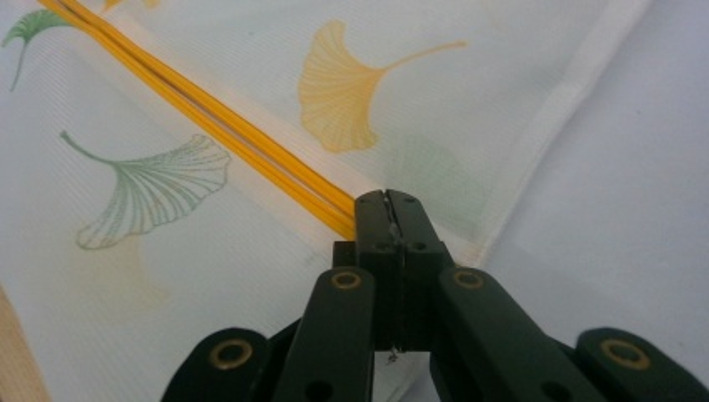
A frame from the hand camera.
more distant: the spot at (606, 121) or the spot at (479, 332): spot at (606, 121)
the spot at (72, 277) distance from viewpoint (m): 0.12
lens-to-spot at (539, 97) distance (m): 0.11
lens-to-spot at (298, 263) distance (m): 0.10
